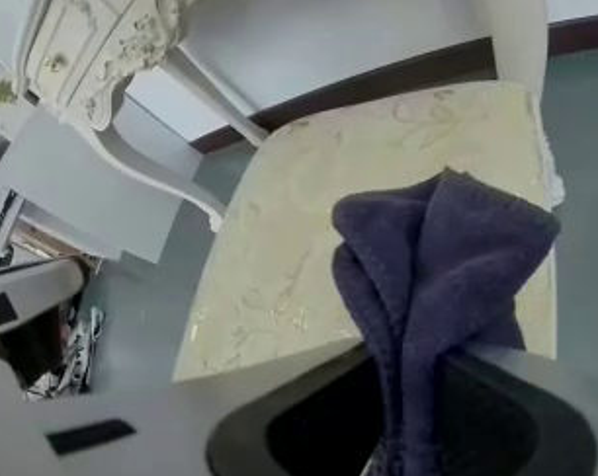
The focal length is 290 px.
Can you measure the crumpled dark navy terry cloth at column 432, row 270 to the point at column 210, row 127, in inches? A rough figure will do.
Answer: 57 inches
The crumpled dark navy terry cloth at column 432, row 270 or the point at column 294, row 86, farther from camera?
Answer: The point at column 294, row 86
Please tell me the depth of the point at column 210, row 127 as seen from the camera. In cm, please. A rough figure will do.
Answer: 135 centimetres
